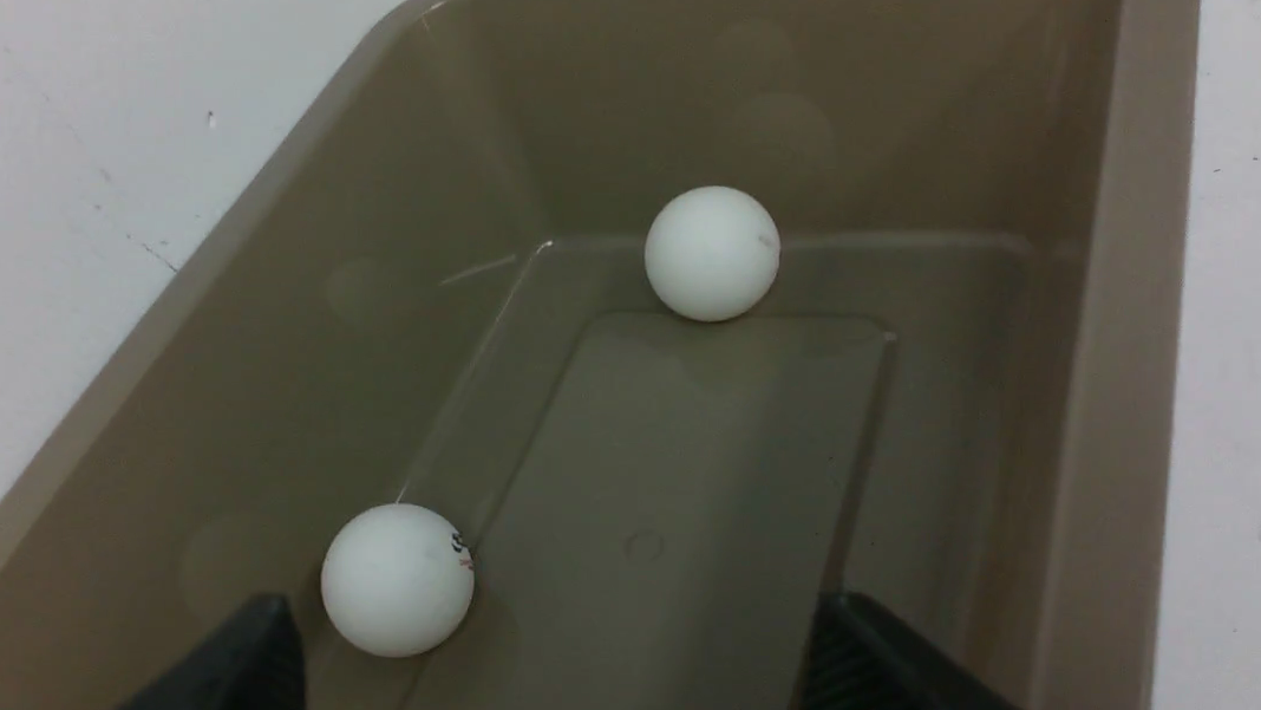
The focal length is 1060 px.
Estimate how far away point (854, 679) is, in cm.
10.2
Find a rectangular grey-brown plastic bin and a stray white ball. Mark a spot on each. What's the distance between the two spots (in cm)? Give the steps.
Rectangular grey-brown plastic bin: pixel (894, 440), depth ≈ 28.1 cm
Stray white ball: pixel (710, 241), depth ≈ 29.6 cm
Gap across the image ≈ 7.1 cm
Depth gap = 29.6 - 28.1 = 1.5 cm
Straight-line distance = √(gap across the image² + depth gap²) = √(7.1² + 1.5²) = 7.3 cm
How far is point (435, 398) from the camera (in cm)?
33.9
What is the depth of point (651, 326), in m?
0.338
